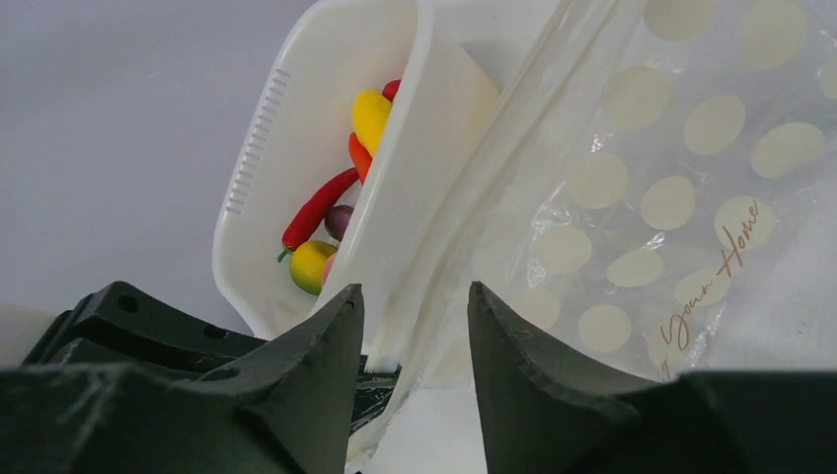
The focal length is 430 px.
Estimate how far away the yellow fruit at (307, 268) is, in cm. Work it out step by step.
Real size: about 5.9 cm
Edge pixels: (300, 287), (318, 241)
Size in the image = sqrt((318 - 300)^2 + (287 - 241)^2) = 49 px
Distance = focal length * real size / size in the image = 430 * 5.9 / 49 = 51.8 cm
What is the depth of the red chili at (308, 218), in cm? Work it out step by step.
Real size: about 13.3 cm
Edge pixels: (283, 249), (350, 168)
Size in the image = sqrt((350 - 283)^2 + (249 - 168)^2) = 105 px
Distance = focal length * real size / size in the image = 430 * 13.3 / 105 = 54.5 cm
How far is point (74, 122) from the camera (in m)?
0.534
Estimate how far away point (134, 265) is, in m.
0.581
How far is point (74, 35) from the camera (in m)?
0.529
